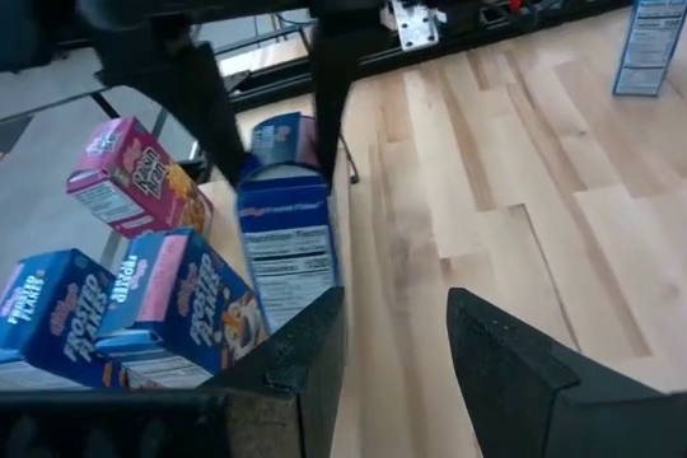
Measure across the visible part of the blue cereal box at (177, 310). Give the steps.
Real size ≈ 8.0 cm
Edges: (122, 363), (226, 263)
Size in pixels = √((226 − 122)² + (363 − 263)²) = 144 px
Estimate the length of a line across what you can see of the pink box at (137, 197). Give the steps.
Real size ≈ 7.8 cm
Edges: (113, 227), (170, 158)
Size in pixels = √((170 − 113)² + (227 − 158)²) = 89 px
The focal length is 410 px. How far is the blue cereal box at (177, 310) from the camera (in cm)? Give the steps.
Distance from the camera = focal length × real size / size in pixels = 410 × 8.0 / 144 = 22.8 cm
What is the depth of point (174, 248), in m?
0.229
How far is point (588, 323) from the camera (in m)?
0.306
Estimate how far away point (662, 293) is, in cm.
30.4
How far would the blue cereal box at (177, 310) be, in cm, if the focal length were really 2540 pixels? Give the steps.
Distance from the camera = focal length × real size / size in pixels = 2540 × 8.0 / 144 = 141.1 cm
